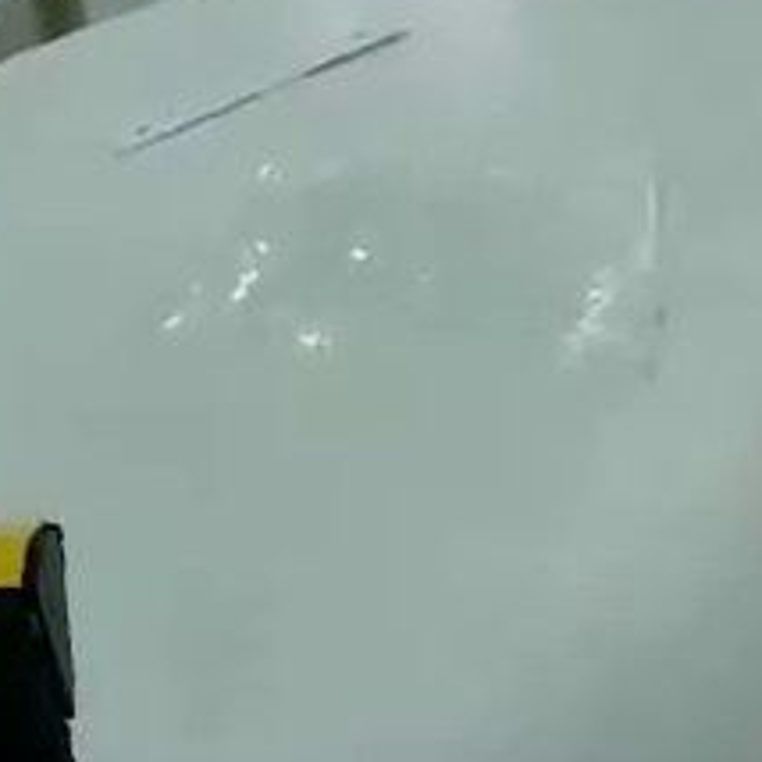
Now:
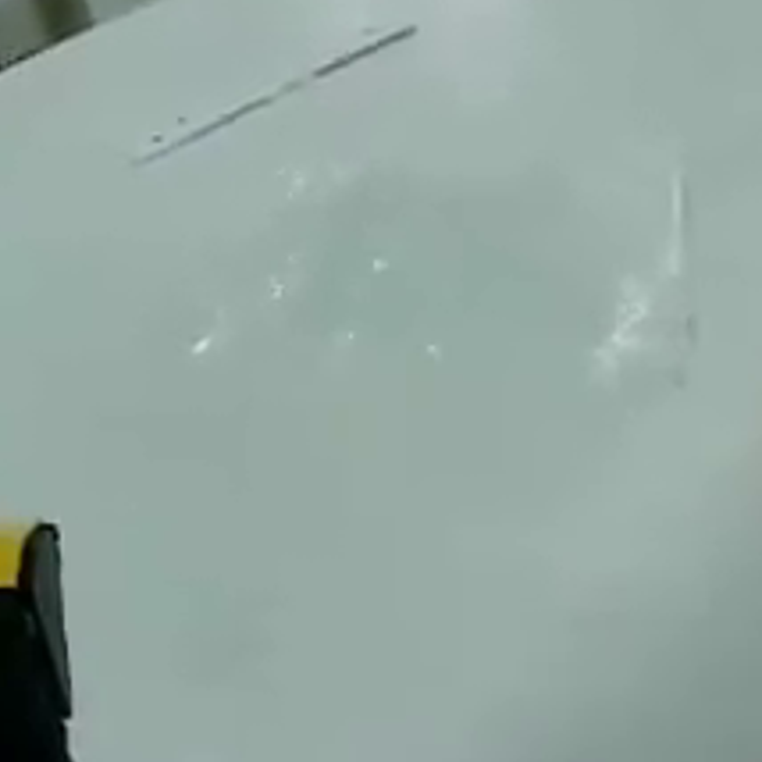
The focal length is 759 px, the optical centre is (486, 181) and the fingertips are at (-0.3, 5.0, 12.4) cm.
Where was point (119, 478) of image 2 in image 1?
[103, 473]
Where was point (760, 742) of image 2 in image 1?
[724, 736]
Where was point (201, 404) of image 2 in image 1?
[180, 393]
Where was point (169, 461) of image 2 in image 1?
[147, 450]
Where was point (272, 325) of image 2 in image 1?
[256, 320]
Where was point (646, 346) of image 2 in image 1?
[613, 335]
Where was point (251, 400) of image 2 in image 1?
[230, 390]
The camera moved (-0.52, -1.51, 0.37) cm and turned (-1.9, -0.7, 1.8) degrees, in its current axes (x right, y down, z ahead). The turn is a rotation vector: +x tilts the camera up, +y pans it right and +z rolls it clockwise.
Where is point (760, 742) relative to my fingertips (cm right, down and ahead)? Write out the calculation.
Match in image 1: (724, 736)
Lens distortion: too large to triangulate
Depth by eye ≈ 15.3 cm
Right of the camera ≈ 7.4 cm
Down from the camera ≈ 15.1 cm
From the fingertips = (right, down, depth) - fingertips = (7.4, 15.1, 15.3) - (-0.3, 5.0, 12.4) = (7.7, 10.1, 2.9) cm
Would closing now pinch that exact spot? no
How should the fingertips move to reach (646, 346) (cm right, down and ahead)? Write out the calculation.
Match in image 1: (613, 335)
Lens distortion: small
Without the rotation = (613, 335) rotated by (1.9, 0.7, -1.8) degrees = (626, 305)
Disparity in y = 305 - 346 = -41 px
Pixels from centre = 305 - 181 = 124 px
Depth = (focal length * move down - pixels from centre * move ahead) / disparity = (759 * (-1.51) - 124 * 0.37) / (-41) = (-1146.09 - 45.88) / (-41) = -1191.97 / (-41) = 29.1 cm
Right of the camera ≈ 6.4 cm
Down from the camera ≈ 6.6 cm
From the fingertips = (right, down, depth) - fingertips = (6.4, 6.6, 29.1) - (-0.3, 5.0, 12.4) = (6.7, 1.6, 16.7) cm
Would closing now pinch that exact spot? no
